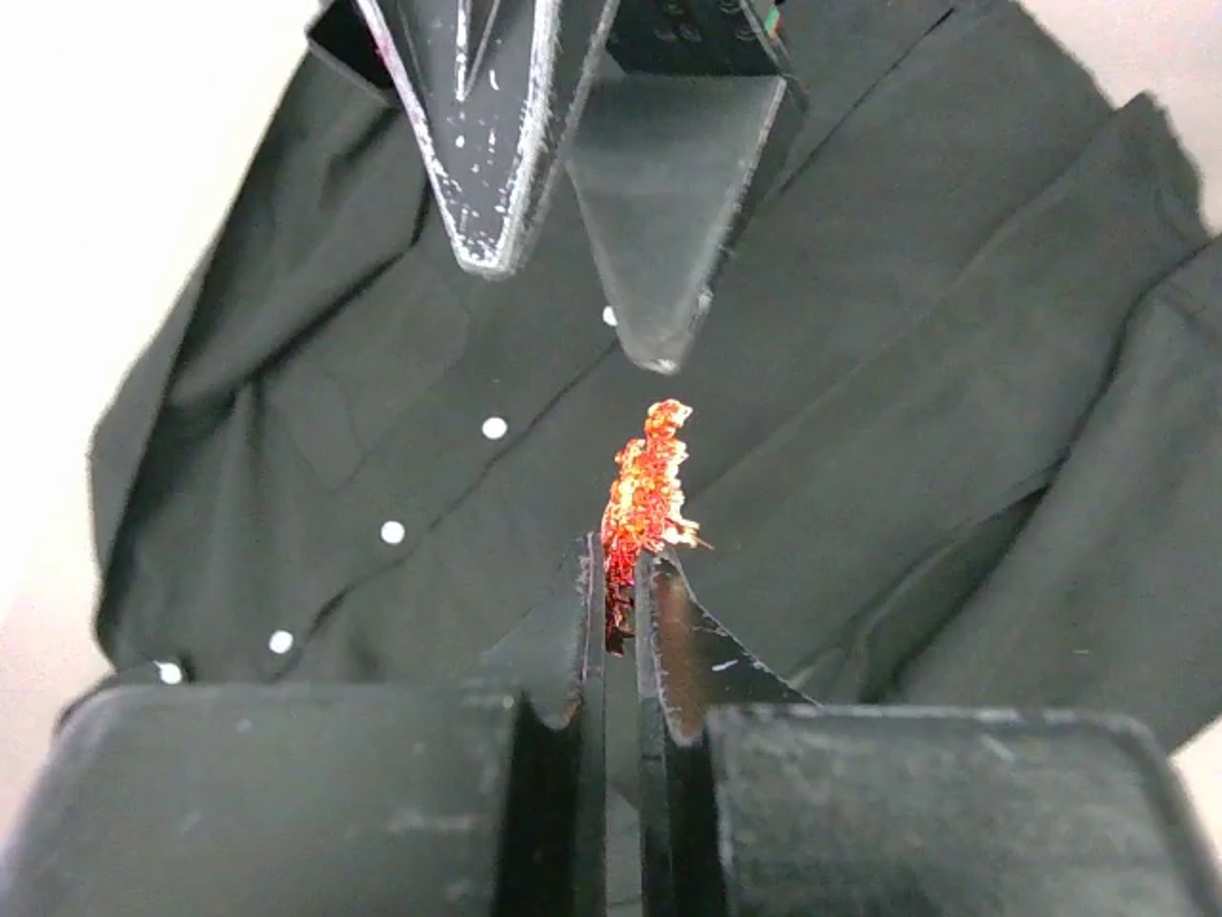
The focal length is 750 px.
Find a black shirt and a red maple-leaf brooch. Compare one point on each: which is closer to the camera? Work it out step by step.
Black shirt: at (917, 285), depth ≈ 32.4 cm
Red maple-leaf brooch: at (646, 499), depth ≈ 13.7 cm
Compare the depths: 13.7 < 32.4
Closer: red maple-leaf brooch
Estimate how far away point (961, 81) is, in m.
0.350
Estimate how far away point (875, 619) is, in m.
0.292
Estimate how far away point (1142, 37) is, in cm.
33.5
